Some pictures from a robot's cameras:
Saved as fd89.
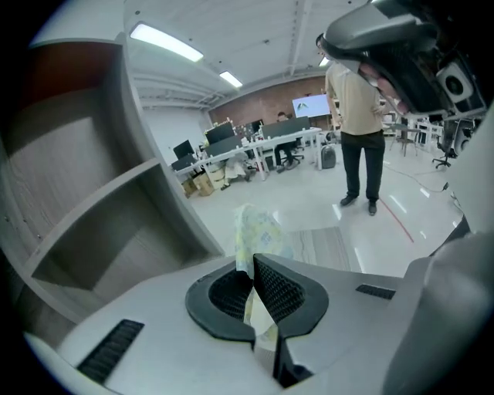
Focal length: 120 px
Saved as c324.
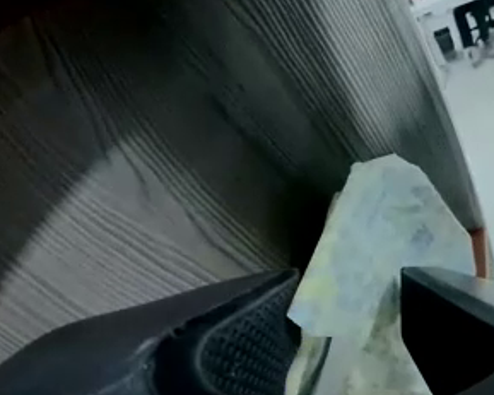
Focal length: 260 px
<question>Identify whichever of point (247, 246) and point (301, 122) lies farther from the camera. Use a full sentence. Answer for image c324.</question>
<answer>Checking point (247, 246) against point (301, 122), the farther from the camera turns out to be point (247, 246).</answer>
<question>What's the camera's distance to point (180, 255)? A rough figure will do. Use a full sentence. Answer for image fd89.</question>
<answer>Point (180, 255) appears at a camera distance of 1 foot.</answer>
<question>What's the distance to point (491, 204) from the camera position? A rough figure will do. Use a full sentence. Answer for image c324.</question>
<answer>Point (491, 204) appears at a camera distance of 3 feet.</answer>
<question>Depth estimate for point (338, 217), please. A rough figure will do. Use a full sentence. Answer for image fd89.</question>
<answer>Seen from the camera, point (338, 217) lies at a depth of 4 feet.</answer>
